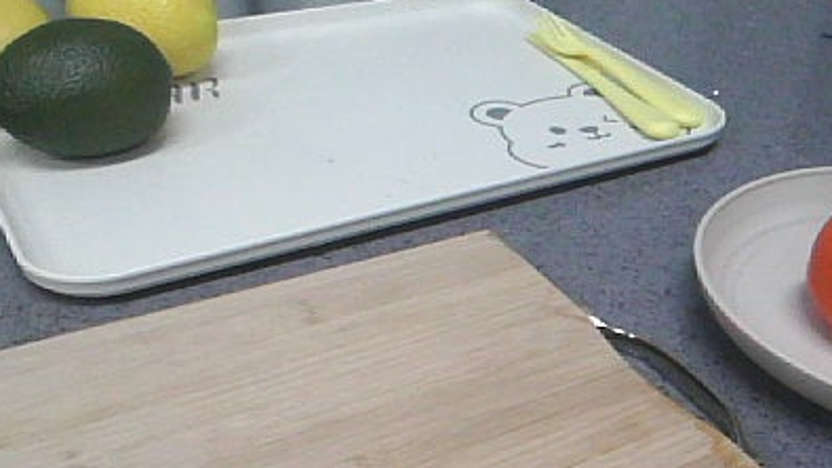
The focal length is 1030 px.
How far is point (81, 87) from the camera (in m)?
0.481
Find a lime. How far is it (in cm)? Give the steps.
Position in the image: (78, 89)
Opposite edges: (73, 20), (73, 157)
Size in pixels = 157 − 20 = 137 px
Physical size ≈ 6.3 cm
Distance from the camera = focal length × physical size ÷ size in pixels = 1030 × 6.3 ÷ 137 = 47.4 cm
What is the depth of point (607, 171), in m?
0.543
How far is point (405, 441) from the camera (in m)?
0.348
